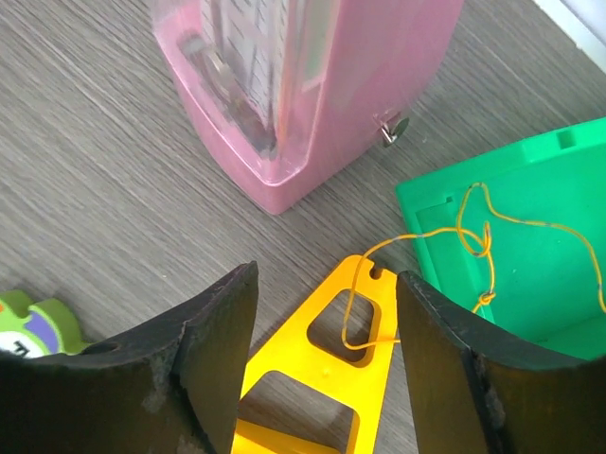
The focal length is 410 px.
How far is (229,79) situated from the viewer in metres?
0.153

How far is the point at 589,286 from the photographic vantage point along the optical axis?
0.230m

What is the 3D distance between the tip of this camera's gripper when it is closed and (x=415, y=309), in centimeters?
4.6

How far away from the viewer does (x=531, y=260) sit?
22.9 centimetres

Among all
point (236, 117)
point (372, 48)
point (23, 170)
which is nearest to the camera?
point (372, 48)

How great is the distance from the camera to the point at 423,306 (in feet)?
0.333

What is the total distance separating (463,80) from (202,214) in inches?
6.49

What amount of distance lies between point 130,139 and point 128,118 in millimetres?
11

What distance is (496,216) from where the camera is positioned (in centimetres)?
22.8

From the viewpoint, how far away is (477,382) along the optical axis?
0.064m

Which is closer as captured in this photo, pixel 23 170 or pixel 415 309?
pixel 415 309

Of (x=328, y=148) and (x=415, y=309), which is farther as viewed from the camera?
(x=328, y=148)

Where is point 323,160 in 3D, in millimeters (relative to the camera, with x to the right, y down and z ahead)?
(9, -28, 170)

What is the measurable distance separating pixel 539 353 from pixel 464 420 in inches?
0.70

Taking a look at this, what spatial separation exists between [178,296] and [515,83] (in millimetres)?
225

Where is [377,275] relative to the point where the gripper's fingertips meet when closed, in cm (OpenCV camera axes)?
(3.1, 0.8, 6.6)

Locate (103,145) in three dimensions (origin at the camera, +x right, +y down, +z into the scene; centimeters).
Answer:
(-10.4, -4.3, 22.1)

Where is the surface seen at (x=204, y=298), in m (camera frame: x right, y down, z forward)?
(-0.025, 0.019, 0.109)

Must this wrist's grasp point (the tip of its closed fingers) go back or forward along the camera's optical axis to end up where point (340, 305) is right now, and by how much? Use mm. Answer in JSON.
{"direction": "forward", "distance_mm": 76}

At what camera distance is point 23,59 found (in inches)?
8.64

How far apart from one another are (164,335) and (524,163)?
139 millimetres

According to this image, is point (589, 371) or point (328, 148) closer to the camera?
point (589, 371)

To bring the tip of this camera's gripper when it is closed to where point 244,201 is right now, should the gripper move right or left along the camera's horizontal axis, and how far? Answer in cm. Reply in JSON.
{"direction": "left", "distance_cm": 3.9}

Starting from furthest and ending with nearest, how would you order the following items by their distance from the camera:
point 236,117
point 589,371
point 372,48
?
point 236,117 → point 372,48 → point 589,371

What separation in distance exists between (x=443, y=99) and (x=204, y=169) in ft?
0.457

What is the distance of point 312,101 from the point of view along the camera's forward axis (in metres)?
0.109

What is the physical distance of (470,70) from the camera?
22.8 centimetres
